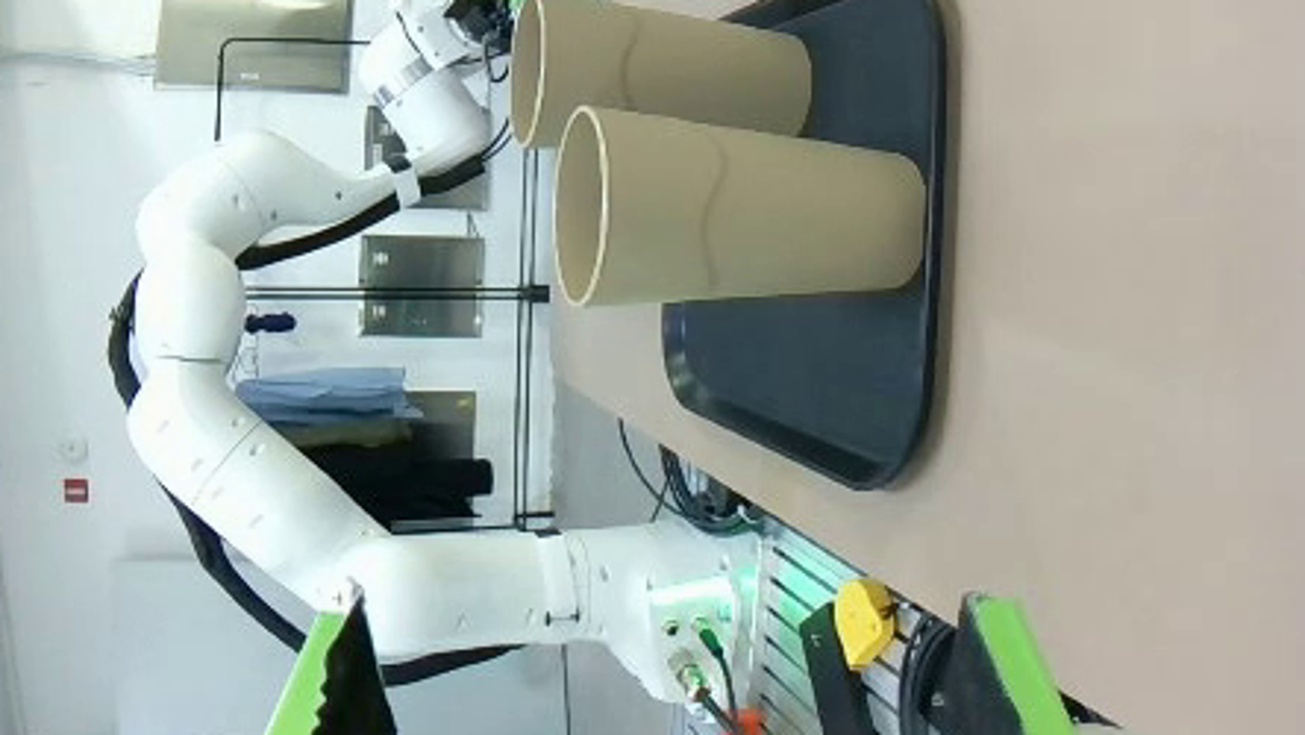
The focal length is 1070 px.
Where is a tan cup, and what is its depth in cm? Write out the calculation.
Position in the image: (583, 51)
Endpoints: (512, 69), (809, 69)
Apparent span = 809 - 512 = 297 px
Actual span ~ 16.8 cm
Distance = focal length * actual span / apparent span = 1070 * 16.8 / 297 = 60.5 cm
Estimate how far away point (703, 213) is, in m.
0.432
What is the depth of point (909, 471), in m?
0.495
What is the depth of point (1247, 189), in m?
0.302
